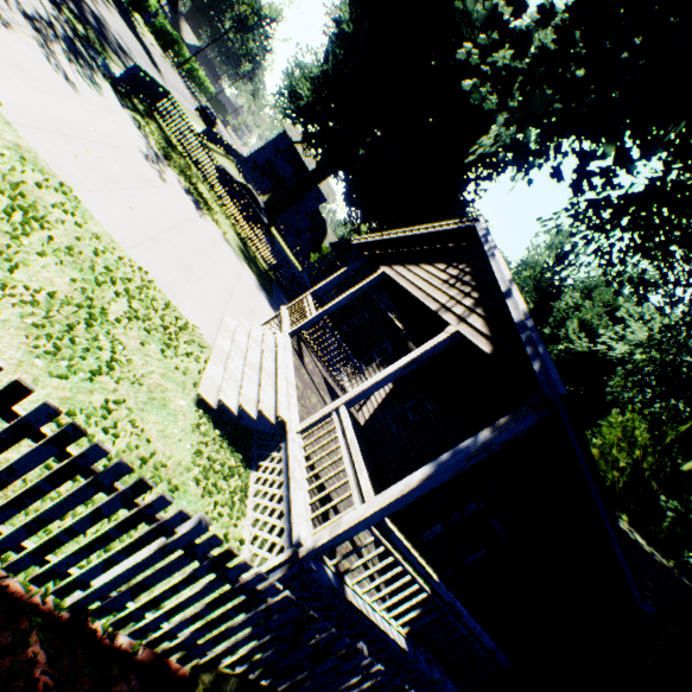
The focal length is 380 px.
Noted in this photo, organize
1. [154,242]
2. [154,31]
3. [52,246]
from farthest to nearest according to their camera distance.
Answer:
[154,31] → [154,242] → [52,246]

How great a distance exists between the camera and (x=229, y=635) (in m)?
3.48

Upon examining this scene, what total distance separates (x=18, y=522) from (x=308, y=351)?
33.7 ft

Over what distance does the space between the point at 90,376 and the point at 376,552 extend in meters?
4.23

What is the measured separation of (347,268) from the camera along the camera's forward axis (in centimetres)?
1352

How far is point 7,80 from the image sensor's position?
7.40 metres

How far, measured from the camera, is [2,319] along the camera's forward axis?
4117 mm

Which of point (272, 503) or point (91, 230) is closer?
point (272, 503)

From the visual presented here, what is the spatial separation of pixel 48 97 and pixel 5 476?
9799 millimetres

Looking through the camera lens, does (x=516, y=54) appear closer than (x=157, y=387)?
Yes

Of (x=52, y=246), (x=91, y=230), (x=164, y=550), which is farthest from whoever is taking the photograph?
(x=91, y=230)

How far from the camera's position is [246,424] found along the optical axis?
7.07 meters

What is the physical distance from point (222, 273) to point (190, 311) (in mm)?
4809

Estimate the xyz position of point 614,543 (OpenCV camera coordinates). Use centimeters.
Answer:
(350, 257, 483)

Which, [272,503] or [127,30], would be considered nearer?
[272,503]

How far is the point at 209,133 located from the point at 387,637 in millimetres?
36683

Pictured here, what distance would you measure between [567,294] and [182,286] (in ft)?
150

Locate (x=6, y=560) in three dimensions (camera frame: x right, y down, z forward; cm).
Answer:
(-249, 158, 285)

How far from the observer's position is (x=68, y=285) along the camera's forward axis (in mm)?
5415

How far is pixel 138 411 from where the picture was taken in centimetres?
517

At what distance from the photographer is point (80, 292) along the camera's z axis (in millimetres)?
5557

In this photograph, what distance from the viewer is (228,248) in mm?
16425

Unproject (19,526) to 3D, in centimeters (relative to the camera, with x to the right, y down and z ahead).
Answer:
(-224, 124, 267)
